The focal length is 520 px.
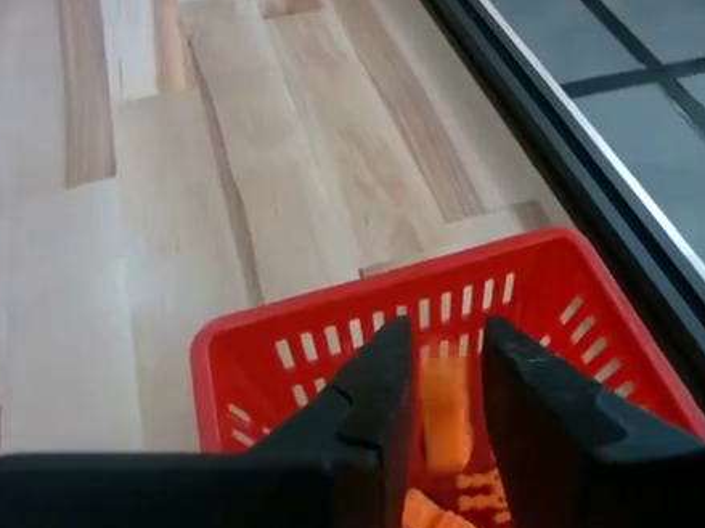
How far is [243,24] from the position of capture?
311 mm

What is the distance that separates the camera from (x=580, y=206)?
0.711ft

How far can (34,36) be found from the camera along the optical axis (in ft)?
1.02

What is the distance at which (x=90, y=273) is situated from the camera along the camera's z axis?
220 millimetres

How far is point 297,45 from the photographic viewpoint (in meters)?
0.30

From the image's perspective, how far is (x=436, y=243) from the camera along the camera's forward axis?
21.9cm

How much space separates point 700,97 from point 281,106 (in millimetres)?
1687

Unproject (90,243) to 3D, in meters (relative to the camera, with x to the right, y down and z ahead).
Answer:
(-0.107, -0.009, 0.229)

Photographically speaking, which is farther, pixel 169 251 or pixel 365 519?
pixel 169 251

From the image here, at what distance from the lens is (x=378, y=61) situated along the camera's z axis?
0.29 m

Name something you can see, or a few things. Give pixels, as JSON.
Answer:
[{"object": "orange trinket", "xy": [444, 419]}]

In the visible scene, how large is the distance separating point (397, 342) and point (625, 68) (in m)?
1.79

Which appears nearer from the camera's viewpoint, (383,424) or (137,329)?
(383,424)

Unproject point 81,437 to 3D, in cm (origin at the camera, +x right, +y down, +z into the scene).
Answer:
(-8.9, 5.8, 18.4)

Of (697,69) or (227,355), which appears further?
(697,69)

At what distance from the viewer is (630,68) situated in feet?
5.07

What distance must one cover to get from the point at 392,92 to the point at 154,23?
15.0 cm

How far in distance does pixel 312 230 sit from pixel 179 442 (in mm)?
96
